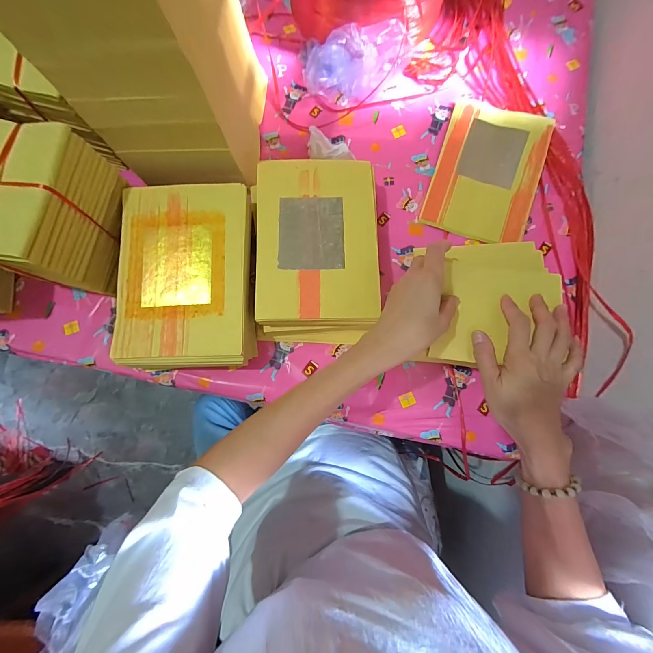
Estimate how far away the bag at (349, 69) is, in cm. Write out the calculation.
Opposite edges: (303, 55), (408, 55)
Physical span ~ 17.3 cm
Span in pixels = 408 - 303 = 105 px
Focal length ~ 300 px
Depth = focal length * physical span / span in pixels = 300 * 17.3 / 105 = 49.4 cm
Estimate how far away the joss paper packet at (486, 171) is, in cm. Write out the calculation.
Opposite edges: (505, 110), (467, 238)
Physical span ~ 21.3 cm
Span in pixels = sqrt((505 - 467)**2 + (238 - 110)**2) = 134 px
Depth = focal length * physical span / span in pixels = 300 * 21.3 / 134 = 47.7 cm
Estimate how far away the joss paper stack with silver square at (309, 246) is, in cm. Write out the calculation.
Opposite edges: (317, 160), (317, 330)
Physical span ~ 24.5 cm
Span in pixels = 330 - 160 = 170 px
Depth = focal length * physical span / span in pixels = 300 * 24.5 / 170 = 43.2 cm
